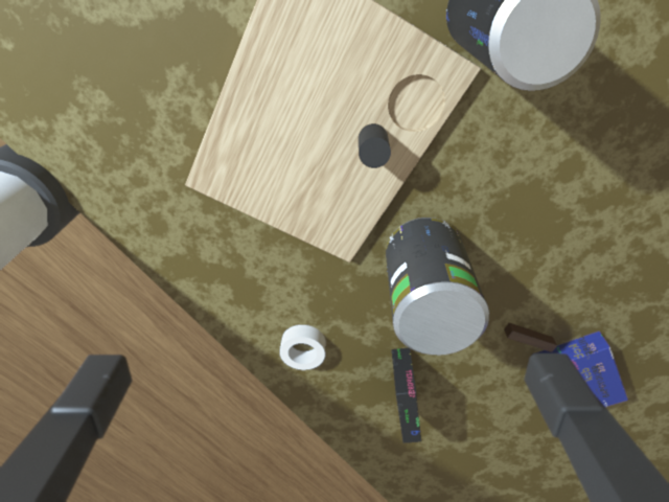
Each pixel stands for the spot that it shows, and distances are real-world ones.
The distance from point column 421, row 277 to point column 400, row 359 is 184 millimeters.
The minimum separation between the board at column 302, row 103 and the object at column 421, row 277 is 21 millimeters.
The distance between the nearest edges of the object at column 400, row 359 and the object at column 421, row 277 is 95 millimeters.
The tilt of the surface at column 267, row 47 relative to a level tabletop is 0°.
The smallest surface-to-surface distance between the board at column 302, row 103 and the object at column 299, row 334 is 102 millimeters.
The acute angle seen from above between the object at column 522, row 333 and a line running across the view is 20°.
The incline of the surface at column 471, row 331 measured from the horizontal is 0°.
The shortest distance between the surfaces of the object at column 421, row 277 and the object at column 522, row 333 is 99 millimeters.
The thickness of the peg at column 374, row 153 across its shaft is 25 millimeters.
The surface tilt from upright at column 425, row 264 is 0°.
